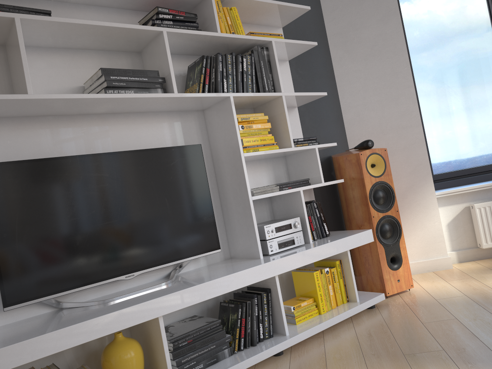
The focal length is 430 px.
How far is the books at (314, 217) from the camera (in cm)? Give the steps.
Opposite edges: (310, 200), (322, 238)
Actual size ≈ 26.4 cm
Size in pixels = √((322 - 310)² + (238 - 200)²) = 40 px
Distance = focal length · actual size / size in pixels = 430 · 26.4 / 40 = 283.8 cm
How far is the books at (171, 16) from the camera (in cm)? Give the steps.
Opposite edges: (138, 21), (197, 17)
Actual size ≈ 33.3 cm
Size in pixels = √((197 - 138)² + (21 - 17)²) = 59 px
Distance = focal length · actual size / size in pixels = 430 · 33.3 / 59 = 242.7 cm
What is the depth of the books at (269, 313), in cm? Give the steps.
Opposite edges: (249, 285), (273, 337)
Actual size ≈ 31.8 cm
Size in pixels = √((273 - 249)² + (337 - 285)²) = 57 px
Distance = focal length · actual size / size in pixels = 430 · 31.8 / 57 = 239.9 cm
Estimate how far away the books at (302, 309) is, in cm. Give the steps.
Opposite edges: (286, 314), (316, 305)
Actual size ≈ 19.1 cm
Size in pixels = √((316 - 286)² + (314 - 305)²) = 31 px
Distance = focal length · actual size / size in pixels = 430 · 19.1 / 31 = 264.9 cm
